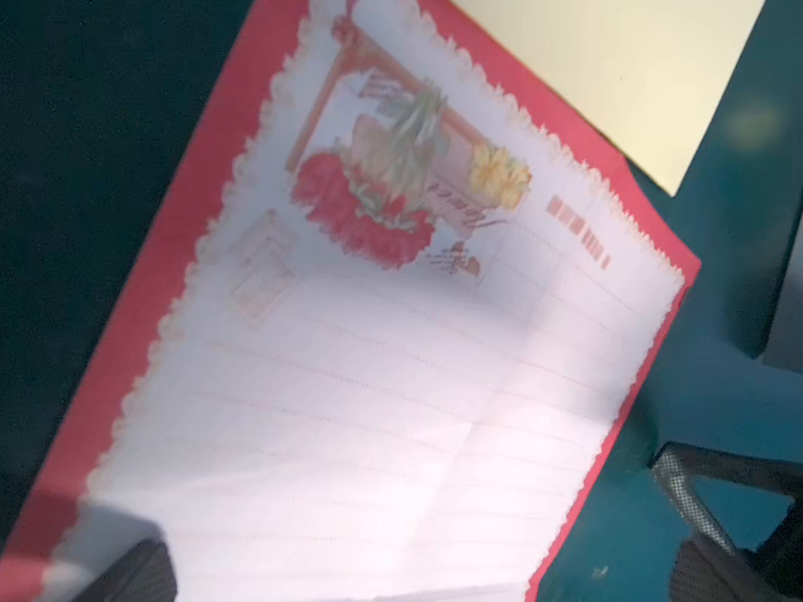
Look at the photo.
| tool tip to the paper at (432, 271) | 4.9 centimetres. |
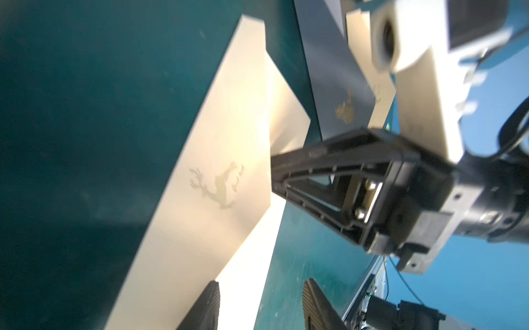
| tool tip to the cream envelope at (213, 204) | 5.2 centimetres. |
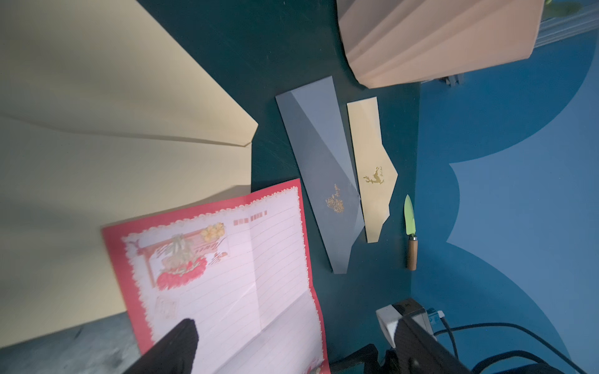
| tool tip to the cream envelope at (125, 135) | 12.8 centimetres. |
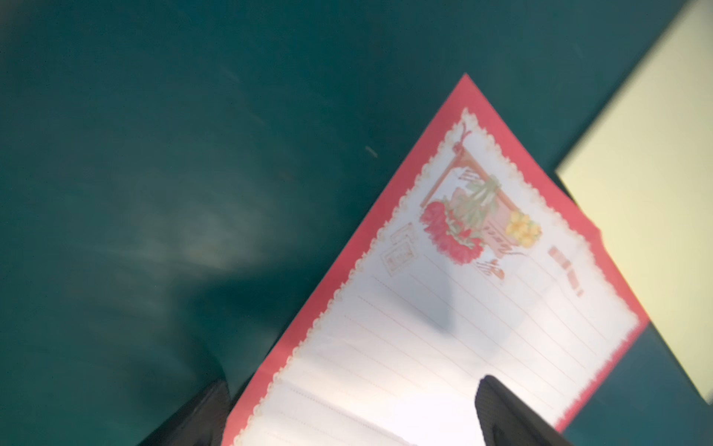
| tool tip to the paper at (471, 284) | 6.3 centimetres. |
